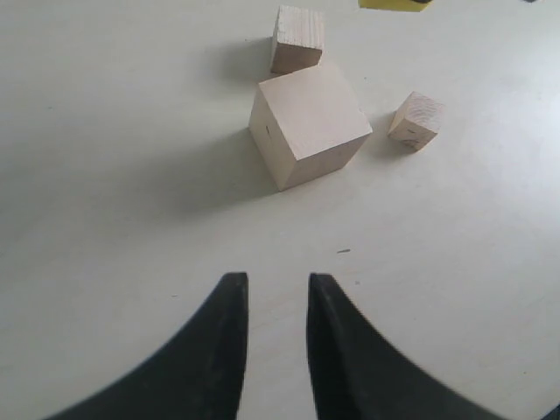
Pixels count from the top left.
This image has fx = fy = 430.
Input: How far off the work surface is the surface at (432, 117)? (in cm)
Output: about 4.1 cm
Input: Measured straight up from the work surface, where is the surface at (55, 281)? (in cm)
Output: about 0.0 cm
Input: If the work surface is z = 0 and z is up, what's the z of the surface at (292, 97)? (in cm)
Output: about 8.0 cm
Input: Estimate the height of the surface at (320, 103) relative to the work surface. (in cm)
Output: about 8.0 cm
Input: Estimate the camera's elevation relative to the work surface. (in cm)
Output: about 39.8 cm
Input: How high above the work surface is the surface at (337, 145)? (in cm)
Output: about 7.7 cm
